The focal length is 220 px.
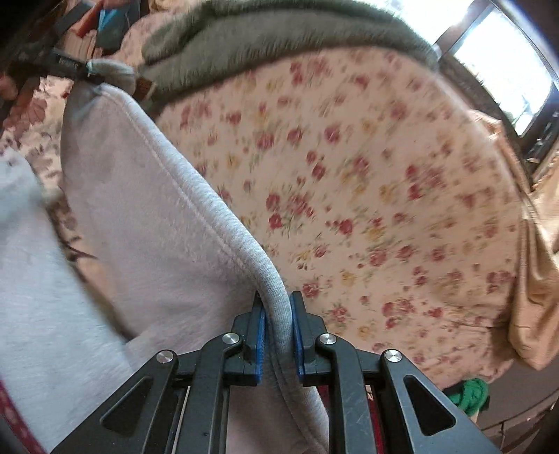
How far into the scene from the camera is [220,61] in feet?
0.884

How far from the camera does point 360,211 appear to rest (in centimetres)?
30.3

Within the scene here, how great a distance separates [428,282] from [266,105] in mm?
407

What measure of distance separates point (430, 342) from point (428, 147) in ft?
1.130

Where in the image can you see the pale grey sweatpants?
(140, 224)

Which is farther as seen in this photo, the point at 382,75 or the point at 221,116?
the point at 221,116

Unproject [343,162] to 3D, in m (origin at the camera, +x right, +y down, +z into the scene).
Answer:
(0.099, -0.115, 0.290)

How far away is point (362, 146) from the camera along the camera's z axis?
276mm

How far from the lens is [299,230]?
0.318 metres

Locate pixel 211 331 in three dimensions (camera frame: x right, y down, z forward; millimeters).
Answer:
(-46, 64, 137)

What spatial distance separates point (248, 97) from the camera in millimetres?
304

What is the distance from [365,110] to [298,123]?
0.348 feet

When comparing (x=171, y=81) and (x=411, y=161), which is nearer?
(x=411, y=161)

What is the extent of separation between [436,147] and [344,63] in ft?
0.650

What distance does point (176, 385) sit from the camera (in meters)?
0.059

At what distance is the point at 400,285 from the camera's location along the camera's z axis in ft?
1.038

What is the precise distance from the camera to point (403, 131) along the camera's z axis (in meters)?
0.250
